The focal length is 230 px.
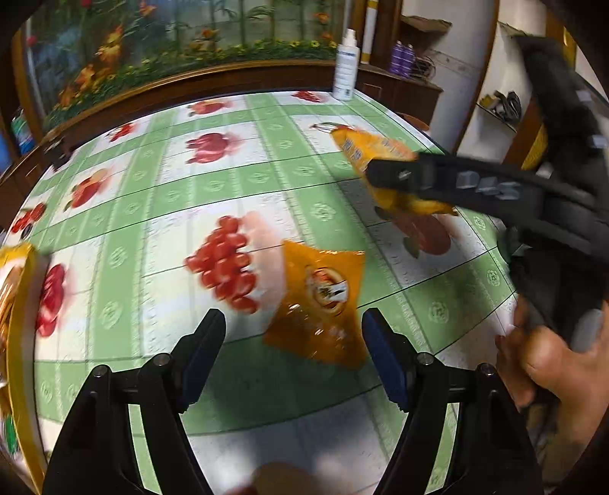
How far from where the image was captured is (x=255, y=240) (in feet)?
0.638

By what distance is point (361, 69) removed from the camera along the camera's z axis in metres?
0.963

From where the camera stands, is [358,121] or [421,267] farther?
[358,121]

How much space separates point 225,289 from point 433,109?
166.2 centimetres

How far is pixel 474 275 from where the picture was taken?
0.593 ft

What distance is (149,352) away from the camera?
0.435 feet

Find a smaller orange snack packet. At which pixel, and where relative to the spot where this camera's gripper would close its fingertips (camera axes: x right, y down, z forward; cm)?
[324,301], offset (2.2, 0.0, 2.7)

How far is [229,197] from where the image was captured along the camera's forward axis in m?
0.227

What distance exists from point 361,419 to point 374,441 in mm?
19

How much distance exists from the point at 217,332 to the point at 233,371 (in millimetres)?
52

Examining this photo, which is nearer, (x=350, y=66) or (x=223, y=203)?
(x=223, y=203)

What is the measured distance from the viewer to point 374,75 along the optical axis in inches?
38.30

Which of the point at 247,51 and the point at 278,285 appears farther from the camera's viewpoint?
the point at 247,51

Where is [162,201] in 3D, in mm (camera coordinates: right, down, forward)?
(-141, -52, 222)

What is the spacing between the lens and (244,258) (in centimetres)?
18.3

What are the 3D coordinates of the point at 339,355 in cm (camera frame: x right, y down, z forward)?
(3.0, 6.9, 14.0)

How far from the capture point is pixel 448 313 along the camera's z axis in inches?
6.24
